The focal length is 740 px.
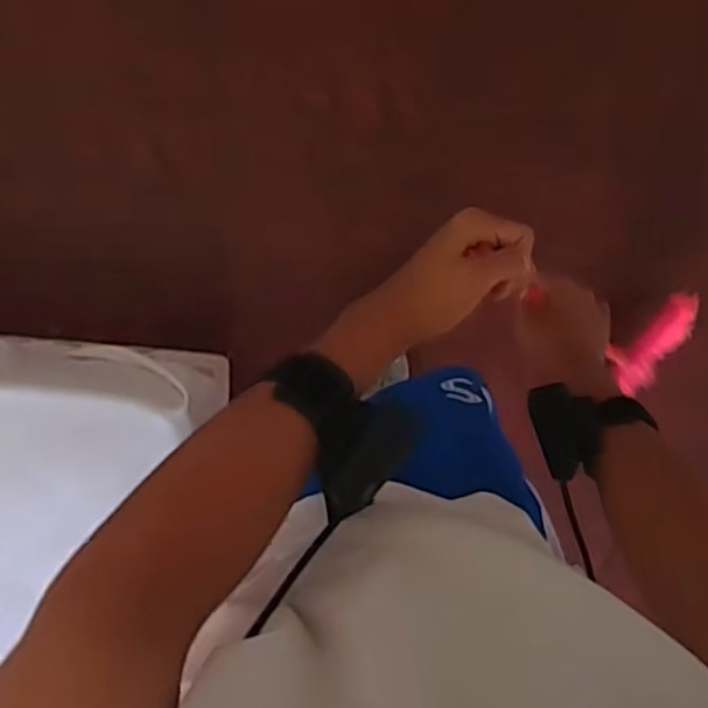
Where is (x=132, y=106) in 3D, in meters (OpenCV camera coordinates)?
(-0.409, -0.474, 1.519)

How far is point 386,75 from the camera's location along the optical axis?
143.4cm

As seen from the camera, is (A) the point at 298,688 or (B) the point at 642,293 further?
(B) the point at 642,293

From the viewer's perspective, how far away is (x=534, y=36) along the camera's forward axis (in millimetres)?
1331

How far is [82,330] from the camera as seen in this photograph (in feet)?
4.957

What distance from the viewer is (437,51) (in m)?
1.408

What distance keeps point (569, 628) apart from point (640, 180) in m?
1.204

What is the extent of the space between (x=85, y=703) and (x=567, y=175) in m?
1.293

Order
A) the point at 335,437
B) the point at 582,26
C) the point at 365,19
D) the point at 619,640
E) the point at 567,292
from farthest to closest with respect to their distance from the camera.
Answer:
the point at 365,19 → the point at 582,26 → the point at 567,292 → the point at 335,437 → the point at 619,640

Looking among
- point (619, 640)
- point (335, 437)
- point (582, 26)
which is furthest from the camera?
point (582, 26)

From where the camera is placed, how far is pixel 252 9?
1458 mm

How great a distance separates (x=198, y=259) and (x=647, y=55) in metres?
0.925

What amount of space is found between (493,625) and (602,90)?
121.3cm

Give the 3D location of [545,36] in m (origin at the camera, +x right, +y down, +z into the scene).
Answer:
(0.355, -0.582, 1.323)

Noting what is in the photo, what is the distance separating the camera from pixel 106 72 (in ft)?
5.025

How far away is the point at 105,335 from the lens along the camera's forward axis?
151.7 cm

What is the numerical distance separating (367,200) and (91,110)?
55.6 centimetres

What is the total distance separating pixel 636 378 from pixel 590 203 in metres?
0.353

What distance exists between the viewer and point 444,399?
77.4 centimetres

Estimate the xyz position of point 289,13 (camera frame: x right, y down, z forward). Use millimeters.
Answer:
(-109, -642, 1446)

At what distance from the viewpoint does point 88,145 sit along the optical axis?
1531mm

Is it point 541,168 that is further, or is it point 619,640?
point 541,168
